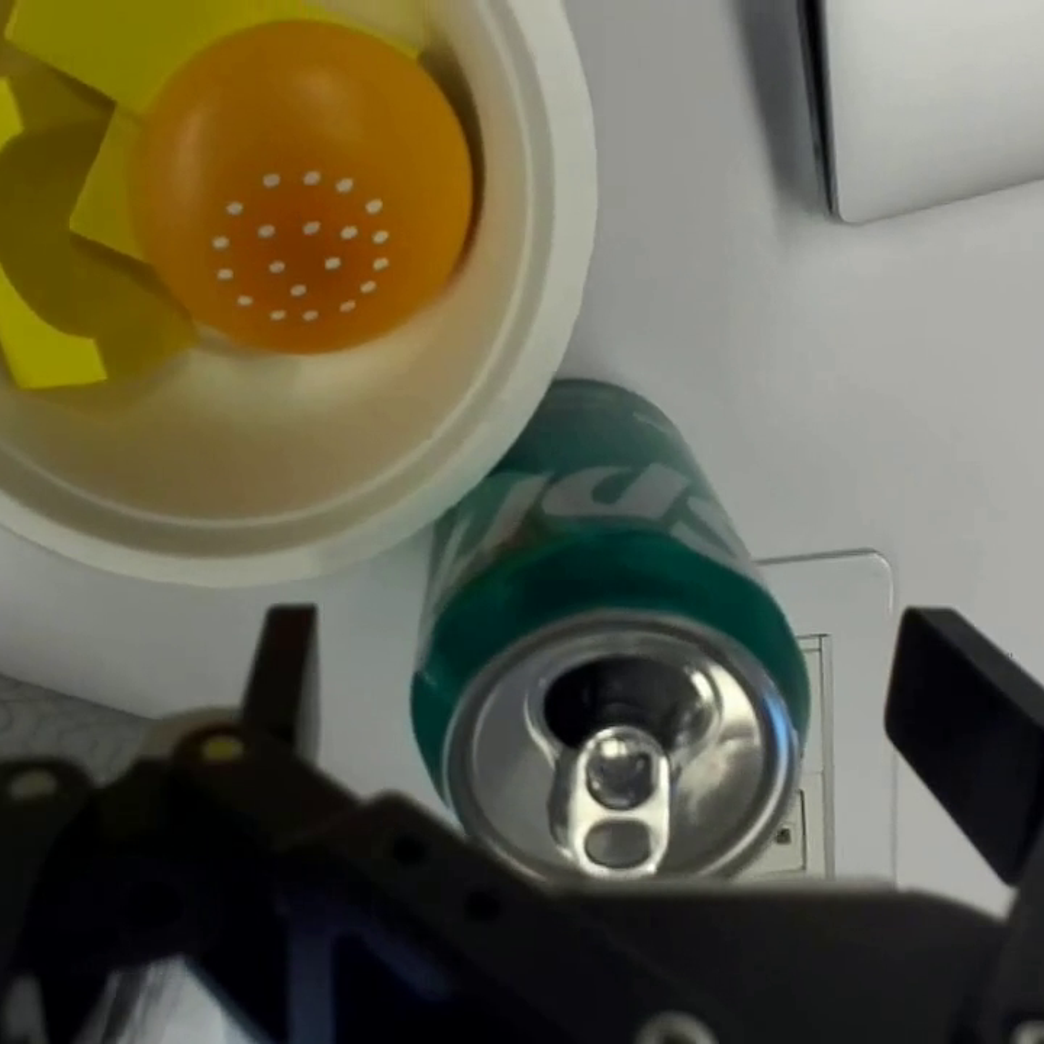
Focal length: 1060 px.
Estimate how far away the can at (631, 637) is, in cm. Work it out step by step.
Actual span ~ 5.8 cm
Edge pixels: (427, 608), (803, 663)
Apparent span = sqrt((803 - 427)**2 + (663 - 608)**2) = 380 px
Depth = focal length * actual span / apparent span = 1060 * 5.8 / 380 = 16.2 cm
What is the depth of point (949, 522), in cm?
27.2
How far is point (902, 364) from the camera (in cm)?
25.8
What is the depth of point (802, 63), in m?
0.235
